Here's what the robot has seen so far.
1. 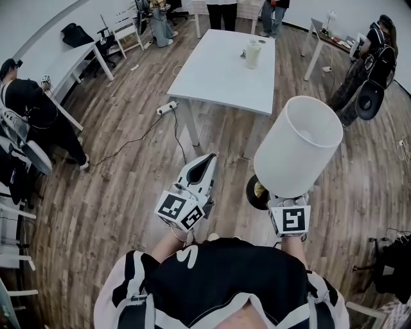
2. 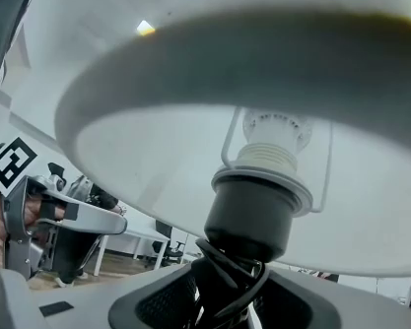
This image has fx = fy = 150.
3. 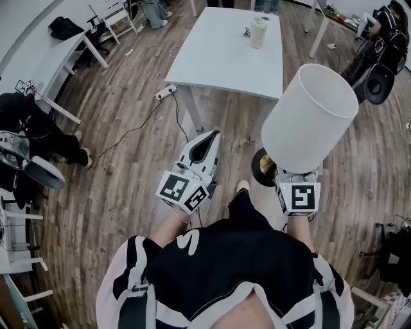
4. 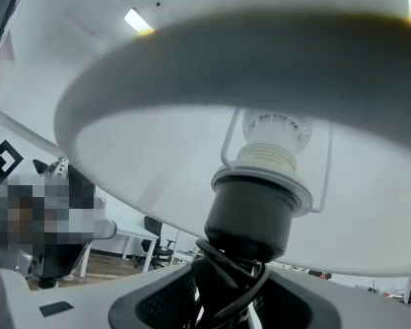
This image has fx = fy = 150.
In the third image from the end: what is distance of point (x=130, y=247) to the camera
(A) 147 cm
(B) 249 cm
B
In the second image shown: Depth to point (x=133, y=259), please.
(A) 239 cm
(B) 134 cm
A
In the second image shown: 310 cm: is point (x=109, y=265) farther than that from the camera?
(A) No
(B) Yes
A
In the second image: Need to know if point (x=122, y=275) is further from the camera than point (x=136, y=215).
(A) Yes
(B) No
B
